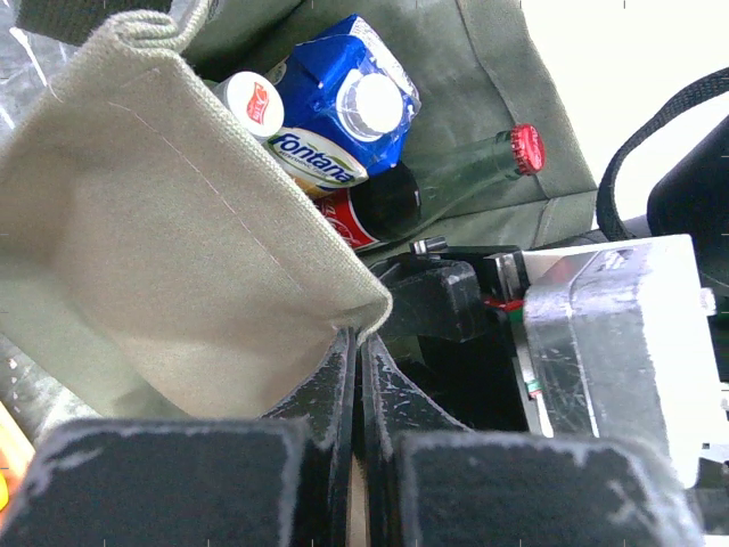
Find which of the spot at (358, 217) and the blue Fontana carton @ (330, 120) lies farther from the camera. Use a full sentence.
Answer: Between the spot at (358, 217) and the blue Fontana carton @ (330, 120), the object deeper in the scene is the spot at (358, 217).
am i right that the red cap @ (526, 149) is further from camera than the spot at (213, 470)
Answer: yes
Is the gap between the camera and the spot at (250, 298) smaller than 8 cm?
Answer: no
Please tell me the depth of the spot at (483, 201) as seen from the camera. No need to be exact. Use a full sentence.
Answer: The distance between the lens and the spot at (483, 201) is 29 cm.
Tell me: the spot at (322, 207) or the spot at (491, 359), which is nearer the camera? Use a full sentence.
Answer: For the spot at (322, 207) versus the spot at (491, 359), closer to the camera is the spot at (491, 359).
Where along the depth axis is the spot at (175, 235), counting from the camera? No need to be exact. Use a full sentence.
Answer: The depth of the spot at (175, 235) is 14 cm.
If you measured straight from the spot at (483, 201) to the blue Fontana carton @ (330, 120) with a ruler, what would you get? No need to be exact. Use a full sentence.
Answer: The Euclidean distance from the spot at (483, 201) to the blue Fontana carton @ (330, 120) measures 12 cm.
